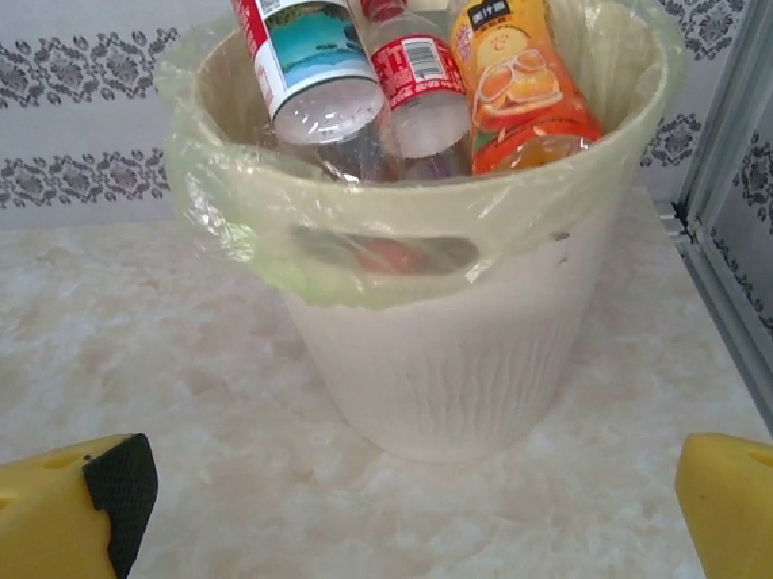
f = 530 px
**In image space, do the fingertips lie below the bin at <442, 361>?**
yes

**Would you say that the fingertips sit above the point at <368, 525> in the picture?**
yes

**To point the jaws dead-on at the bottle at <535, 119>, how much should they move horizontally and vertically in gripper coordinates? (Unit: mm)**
54 to the right, 26 up

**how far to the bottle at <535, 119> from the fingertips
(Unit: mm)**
180

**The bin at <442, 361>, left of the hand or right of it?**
right

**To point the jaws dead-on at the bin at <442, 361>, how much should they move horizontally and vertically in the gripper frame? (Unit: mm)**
17 to the right, 116 down

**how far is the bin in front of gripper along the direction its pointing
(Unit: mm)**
185

